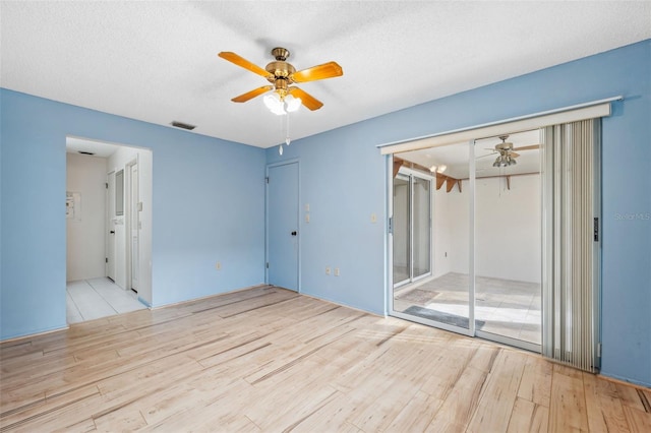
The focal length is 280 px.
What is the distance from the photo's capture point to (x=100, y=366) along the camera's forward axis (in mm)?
2365

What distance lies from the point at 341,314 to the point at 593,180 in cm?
285

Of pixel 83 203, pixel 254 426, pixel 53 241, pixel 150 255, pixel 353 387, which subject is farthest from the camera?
pixel 83 203

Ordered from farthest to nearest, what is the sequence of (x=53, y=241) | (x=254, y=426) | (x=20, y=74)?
(x=53, y=241) > (x=20, y=74) > (x=254, y=426)

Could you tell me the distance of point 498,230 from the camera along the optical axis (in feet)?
9.68

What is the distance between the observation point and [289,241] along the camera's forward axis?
15.8ft

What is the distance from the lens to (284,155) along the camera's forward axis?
4.87 metres

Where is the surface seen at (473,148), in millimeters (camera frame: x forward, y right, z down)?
(2914, 1548, -707)

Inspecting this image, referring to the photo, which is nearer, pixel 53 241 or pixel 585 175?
pixel 585 175

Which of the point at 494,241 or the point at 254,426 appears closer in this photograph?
the point at 254,426

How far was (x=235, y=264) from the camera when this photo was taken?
15.6 feet

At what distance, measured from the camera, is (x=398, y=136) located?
3.40m

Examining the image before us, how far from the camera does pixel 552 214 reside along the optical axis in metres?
2.43

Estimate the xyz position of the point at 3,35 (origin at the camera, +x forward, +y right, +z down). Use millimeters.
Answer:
(1931, -2231, -1258)

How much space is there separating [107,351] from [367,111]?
3717 millimetres

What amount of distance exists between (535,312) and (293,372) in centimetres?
250

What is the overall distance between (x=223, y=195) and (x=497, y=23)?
407 cm

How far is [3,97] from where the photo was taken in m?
2.77

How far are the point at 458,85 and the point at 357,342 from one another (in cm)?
276

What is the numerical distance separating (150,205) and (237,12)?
3.09 m

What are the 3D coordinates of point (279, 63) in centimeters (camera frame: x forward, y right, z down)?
(209, -35, -115)

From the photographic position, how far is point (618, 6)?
5.59 feet

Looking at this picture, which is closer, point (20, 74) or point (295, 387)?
point (295, 387)
